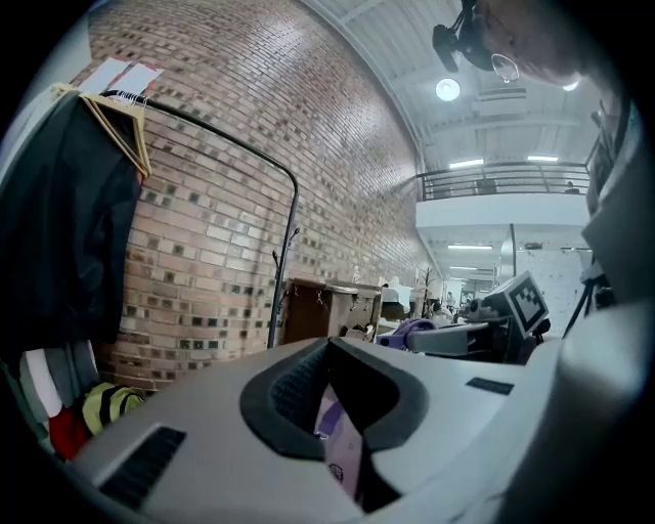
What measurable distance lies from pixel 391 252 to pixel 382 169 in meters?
1.184

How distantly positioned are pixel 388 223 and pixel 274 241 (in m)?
1.678

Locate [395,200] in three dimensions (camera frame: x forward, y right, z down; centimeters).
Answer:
(224.3, 105.4, -97.3)

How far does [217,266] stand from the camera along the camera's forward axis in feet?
2.103

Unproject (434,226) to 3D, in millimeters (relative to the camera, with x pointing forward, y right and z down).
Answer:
(2970, 2314, -763)

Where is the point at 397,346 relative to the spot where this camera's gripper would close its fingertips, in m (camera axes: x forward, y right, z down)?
(0.079, 0.087, 0.065)

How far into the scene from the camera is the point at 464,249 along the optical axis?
3.985 metres

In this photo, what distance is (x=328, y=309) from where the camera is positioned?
26.59 inches

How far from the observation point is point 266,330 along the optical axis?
830 millimetres

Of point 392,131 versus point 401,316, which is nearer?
point 401,316

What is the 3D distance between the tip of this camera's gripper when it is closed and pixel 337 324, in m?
0.604

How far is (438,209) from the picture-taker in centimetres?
297.1

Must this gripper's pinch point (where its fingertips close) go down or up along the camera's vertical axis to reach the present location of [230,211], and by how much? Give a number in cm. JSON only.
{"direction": "up", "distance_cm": 30.2}

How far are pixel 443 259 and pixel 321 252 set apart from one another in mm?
5581

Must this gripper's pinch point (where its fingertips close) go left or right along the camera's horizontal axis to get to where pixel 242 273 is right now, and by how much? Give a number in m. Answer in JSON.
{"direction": "left", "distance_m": 0.452}

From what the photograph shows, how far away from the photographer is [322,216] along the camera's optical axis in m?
1.126

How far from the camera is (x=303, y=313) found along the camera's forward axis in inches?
31.50

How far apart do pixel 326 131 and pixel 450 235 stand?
378.0cm

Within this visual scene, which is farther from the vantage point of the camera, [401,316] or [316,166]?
[401,316]

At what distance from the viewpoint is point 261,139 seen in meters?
0.739

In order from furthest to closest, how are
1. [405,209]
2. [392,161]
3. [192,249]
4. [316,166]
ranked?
[405,209] > [392,161] > [316,166] > [192,249]

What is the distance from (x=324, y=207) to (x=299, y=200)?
0.777 ft

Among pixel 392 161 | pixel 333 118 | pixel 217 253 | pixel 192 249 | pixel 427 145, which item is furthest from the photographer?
pixel 427 145

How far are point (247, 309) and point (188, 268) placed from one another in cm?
35.4

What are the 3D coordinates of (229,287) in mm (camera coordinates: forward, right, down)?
(684, -491, 127)

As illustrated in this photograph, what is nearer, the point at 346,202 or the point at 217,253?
the point at 217,253

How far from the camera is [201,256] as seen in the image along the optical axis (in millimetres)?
585
